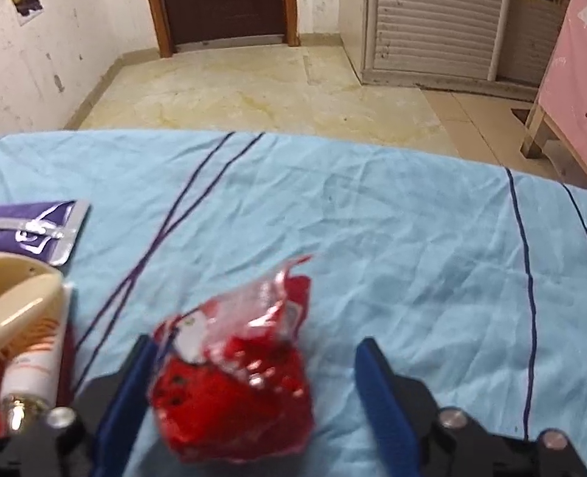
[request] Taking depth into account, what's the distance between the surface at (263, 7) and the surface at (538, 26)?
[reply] 165.3 cm
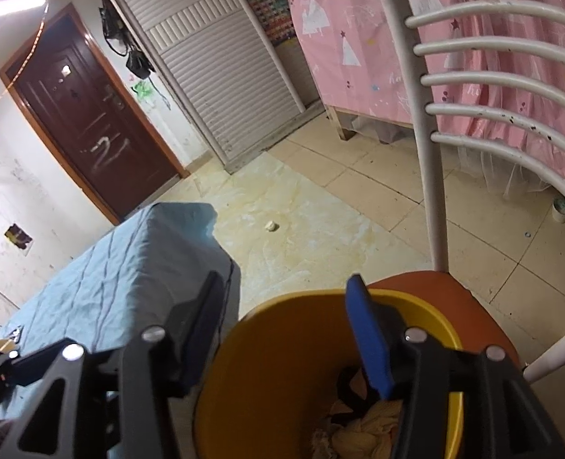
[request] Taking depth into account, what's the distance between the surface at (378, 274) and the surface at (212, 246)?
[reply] 74.5 cm
